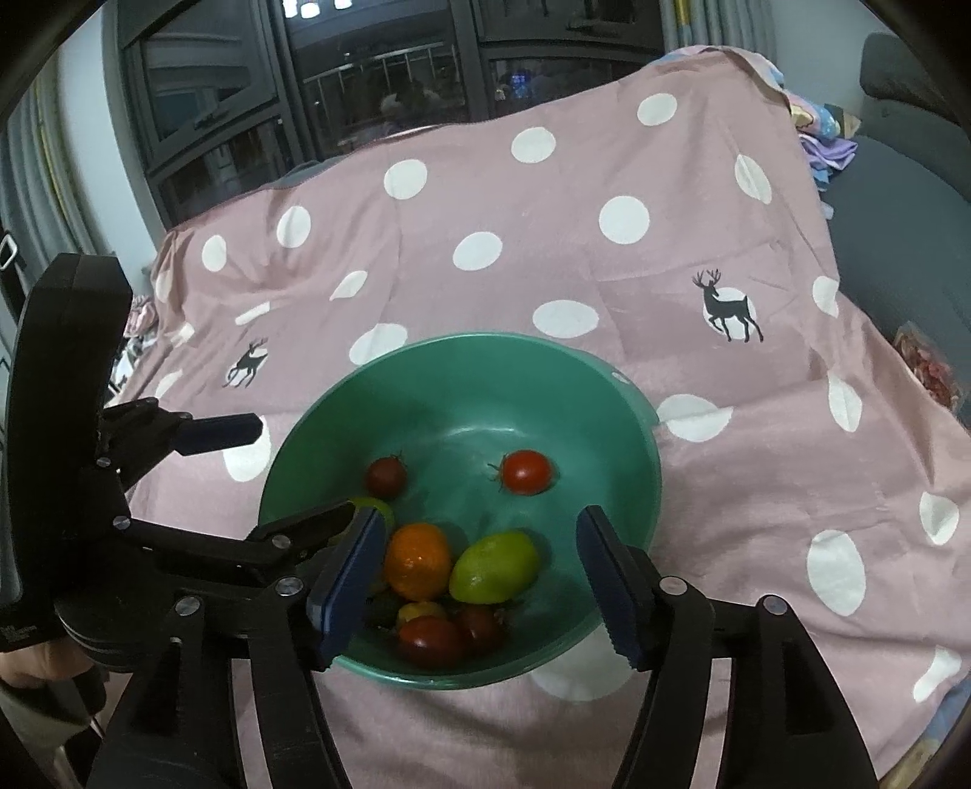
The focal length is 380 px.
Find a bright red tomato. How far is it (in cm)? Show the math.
Position in the image: (526, 472)
Opposite edges: (498, 472), (555, 472)
Span in pixels = 555 − 498 = 57 px
True span ≈ 3.6 cm
Depth = focal length × true span ÷ span in pixels = 380 × 3.6 ÷ 57 = 24.0 cm
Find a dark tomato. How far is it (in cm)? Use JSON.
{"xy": [385, 477], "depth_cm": 24.5}
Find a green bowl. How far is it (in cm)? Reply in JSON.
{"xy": [631, 425], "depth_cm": 17.8}
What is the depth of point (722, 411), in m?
0.25
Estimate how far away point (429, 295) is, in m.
0.44
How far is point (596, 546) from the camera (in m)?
0.10
